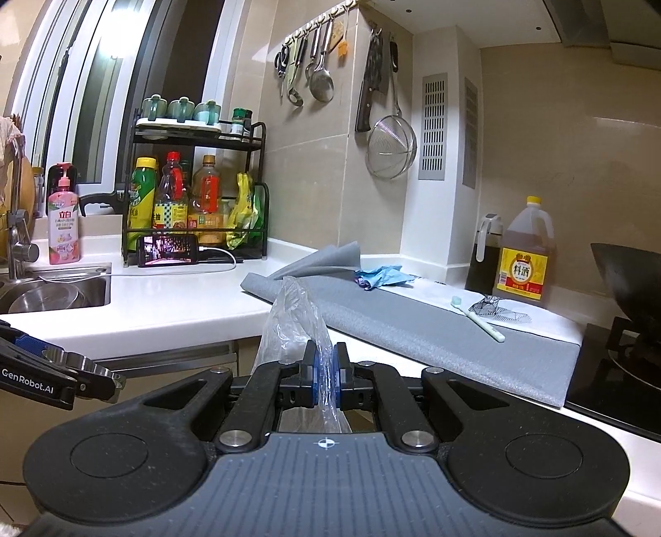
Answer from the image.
> Find the real distance, not the image one, between the spot at pixel x=525, y=334 and the spot at pixel x=379, y=162. Tell me briefly.
That's roughly 19.3 inches.
> Find the real distance, not the image one, between the spot at pixel x=174, y=40 and the spot at pixel x=243, y=260. Tell me briefly.
That's roughly 32.5 inches.
> Find the real distance, not the image one, between the spot at pixel x=475, y=222 and the spot at pixel x=524, y=165. Tell me briefly.
That's roughly 8.4 inches.
